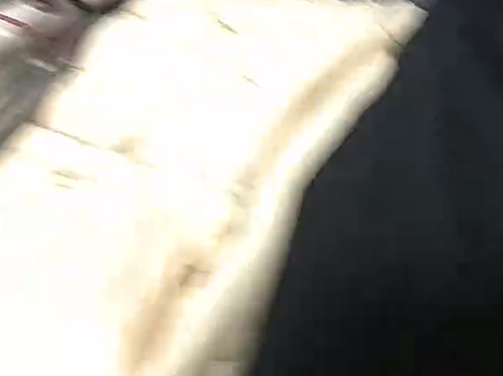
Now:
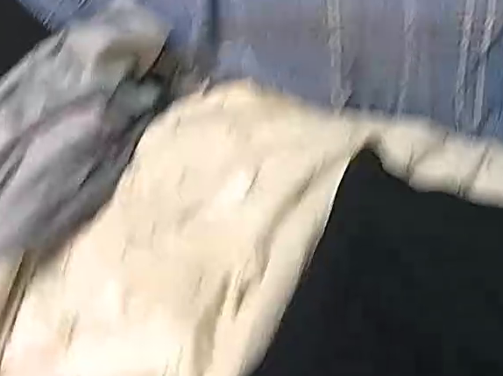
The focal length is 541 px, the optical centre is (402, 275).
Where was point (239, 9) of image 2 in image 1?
out of view
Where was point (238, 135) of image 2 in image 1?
[220, 23]
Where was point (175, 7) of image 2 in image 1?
out of view
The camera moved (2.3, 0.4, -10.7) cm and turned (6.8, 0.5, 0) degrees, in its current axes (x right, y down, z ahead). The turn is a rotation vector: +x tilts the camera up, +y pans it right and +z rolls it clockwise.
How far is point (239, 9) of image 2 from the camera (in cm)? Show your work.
Same point in image 1: out of view, so can't triangulate
Depth ~ 33.4 cm
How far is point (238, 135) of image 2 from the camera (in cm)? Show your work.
Same point in image 1: (220, 23)
Lens distortion: too large to triangulate
Depth ~ 33.2 cm
